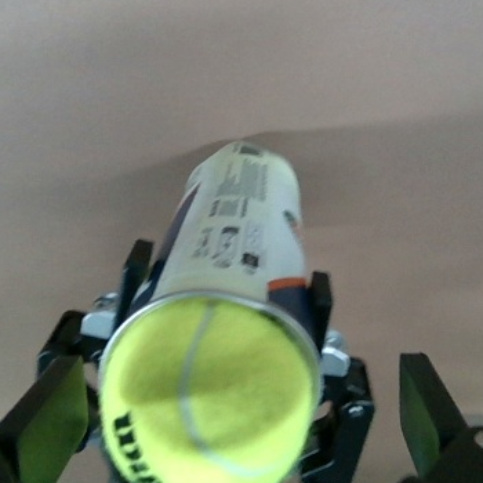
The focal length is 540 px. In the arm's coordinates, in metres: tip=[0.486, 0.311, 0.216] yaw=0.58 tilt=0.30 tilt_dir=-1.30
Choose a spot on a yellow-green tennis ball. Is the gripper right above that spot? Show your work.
Yellow-green tennis ball: pixel (209, 398)
Going straight down, the gripper lands at: (246, 344)
Gap right in the picture: about -0.011 m
Gap up in the picture: about -0.013 m
Picture right, in the arm's axes = (cos(yaw), sin(yaw)) = (cos(0.58), sin(0.58)) = (0.836, 0.548)
Picture up, in the arm's axes = (-sin(yaw), cos(yaw)) = (-0.548, 0.836)
Move = gap right * picture right + gap up * picture up = -0.011 * (0.836, 0.548) + (-0.013) * (-0.548, 0.836) = (-0.002, -0.017) m
Goal = tip + move = (0.486, 0.311) + (-0.002, -0.017) = (0.484, 0.294) m
Distance to move = sqrt((-0.002)^2 + (-0.017)^2) = 0.017 m
Lined up (within 0.02 m)? 0.017 < 0.02, so yes
